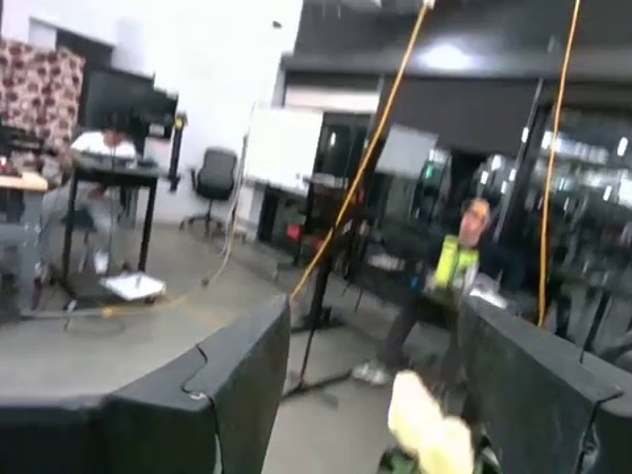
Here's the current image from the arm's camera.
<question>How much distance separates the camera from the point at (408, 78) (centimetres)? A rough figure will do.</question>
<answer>388 centimetres.</answer>
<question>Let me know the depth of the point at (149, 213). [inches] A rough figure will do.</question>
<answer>126 inches.</answer>
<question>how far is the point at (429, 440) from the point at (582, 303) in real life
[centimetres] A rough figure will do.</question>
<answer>357 centimetres.</answer>
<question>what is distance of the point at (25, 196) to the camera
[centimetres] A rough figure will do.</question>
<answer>255 centimetres.</answer>
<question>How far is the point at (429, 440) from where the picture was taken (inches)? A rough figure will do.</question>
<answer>11 inches.</answer>
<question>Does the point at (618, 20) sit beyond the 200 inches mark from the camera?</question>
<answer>No.</answer>
